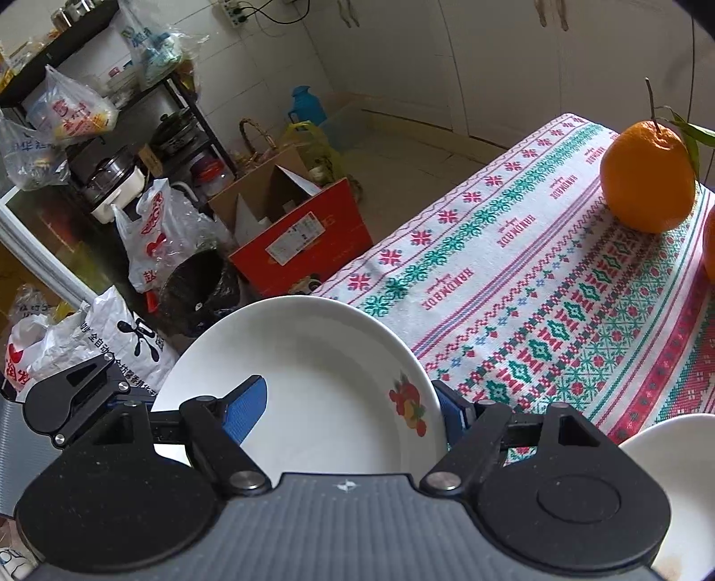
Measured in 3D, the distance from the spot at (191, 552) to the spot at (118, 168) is 1.291 metres.
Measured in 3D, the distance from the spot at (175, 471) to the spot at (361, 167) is 1.429 metres.
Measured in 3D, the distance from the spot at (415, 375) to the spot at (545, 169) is 0.227 metres.
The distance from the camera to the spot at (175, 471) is 0.055 metres.
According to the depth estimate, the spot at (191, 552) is 0.036 metres from the camera.
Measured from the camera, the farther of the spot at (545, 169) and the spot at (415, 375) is the spot at (545, 169).
